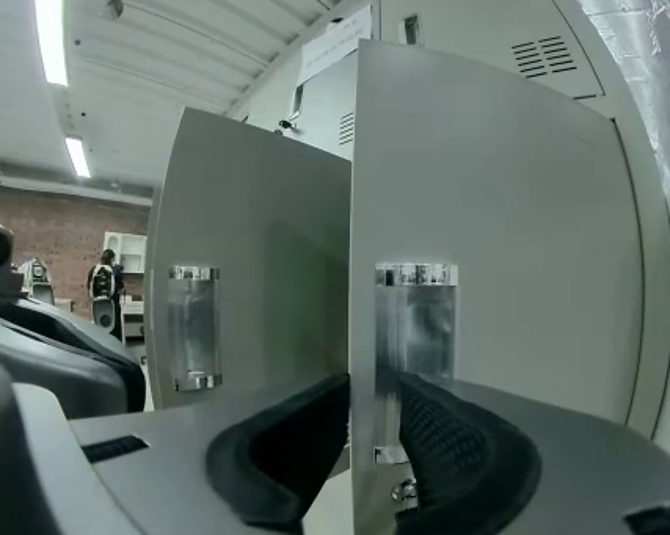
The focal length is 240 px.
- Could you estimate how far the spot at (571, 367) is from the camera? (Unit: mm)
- 101 millimeters.
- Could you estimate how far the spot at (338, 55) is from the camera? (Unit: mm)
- 399 millimeters.
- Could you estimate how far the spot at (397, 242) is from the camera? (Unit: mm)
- 112 millimeters.
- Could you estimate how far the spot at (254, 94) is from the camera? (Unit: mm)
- 1718 millimeters.
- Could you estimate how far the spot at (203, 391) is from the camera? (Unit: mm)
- 190 millimeters.
